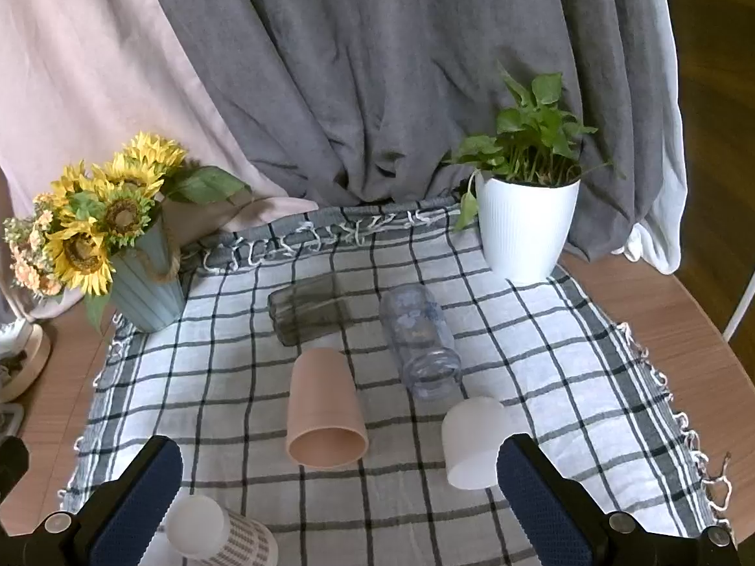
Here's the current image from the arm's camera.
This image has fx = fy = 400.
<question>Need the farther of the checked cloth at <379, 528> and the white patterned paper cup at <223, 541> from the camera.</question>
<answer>The checked cloth</answer>
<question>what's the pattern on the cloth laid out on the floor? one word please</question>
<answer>checked</answer>
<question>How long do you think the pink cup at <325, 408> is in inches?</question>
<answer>4.9 in</answer>
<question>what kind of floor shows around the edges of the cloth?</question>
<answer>brown, wood-look floor</answer>
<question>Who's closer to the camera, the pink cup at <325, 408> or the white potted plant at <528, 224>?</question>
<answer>The pink cup</answer>
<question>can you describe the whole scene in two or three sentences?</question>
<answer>several cups and clear containers are lying on a black and white fringed cloth, between the two dark fingers of a gripper. behind them are a vase of sunflowers on the left and a leafy green plant in a white pot on the right. pink and grey curtains hang at the back.</answer>
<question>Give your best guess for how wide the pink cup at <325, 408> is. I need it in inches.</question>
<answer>2.7 in</answer>
